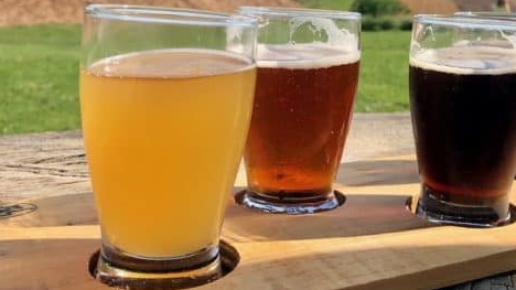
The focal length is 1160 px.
Based on the photo, the length of the glass rim located at [168, 14] is estimated at 65 mm.
Measured across, the glass of amber beer located at [164, 137] comes to 59 mm.
Taking its longest dimension, the glass of amber beer located at [164, 137] measures about 104 mm.
The camera sees the glass of amber beer located at [164, 137] at a depth of 422 mm.
For the glass of dark beer located at [472, 111] versus the glass rim located at [168, 14], the deeper object is the glass of dark beer.
